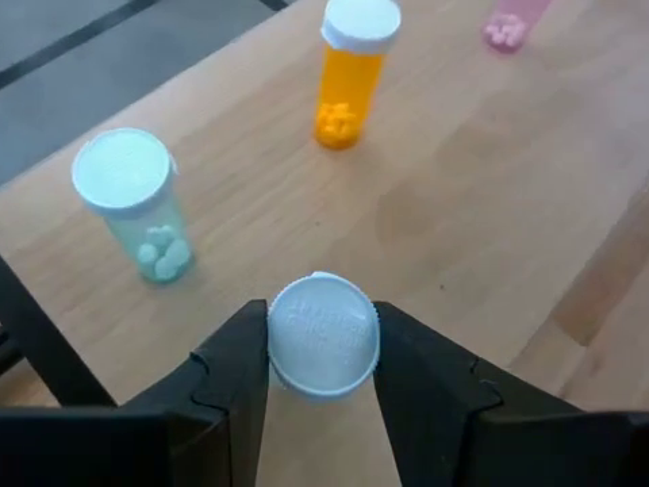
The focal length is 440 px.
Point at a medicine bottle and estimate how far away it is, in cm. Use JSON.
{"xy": [322, 336], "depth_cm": 9.6}
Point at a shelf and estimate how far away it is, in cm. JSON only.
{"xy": [461, 203], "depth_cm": 19.1}
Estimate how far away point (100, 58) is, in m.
1.562
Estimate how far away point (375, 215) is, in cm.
18.6
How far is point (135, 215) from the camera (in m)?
0.119
